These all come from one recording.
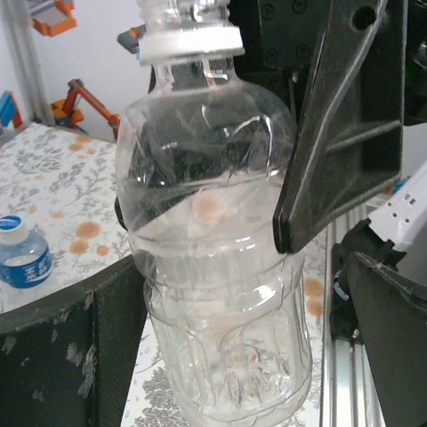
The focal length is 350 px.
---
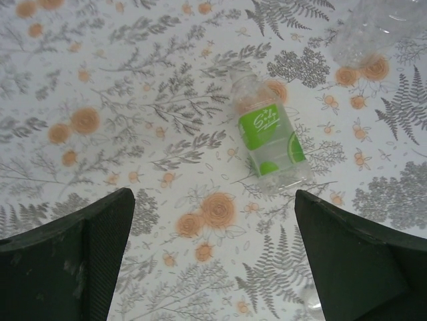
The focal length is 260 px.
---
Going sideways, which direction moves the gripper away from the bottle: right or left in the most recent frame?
Left.
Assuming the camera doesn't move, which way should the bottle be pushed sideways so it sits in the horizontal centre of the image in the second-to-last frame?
Right.
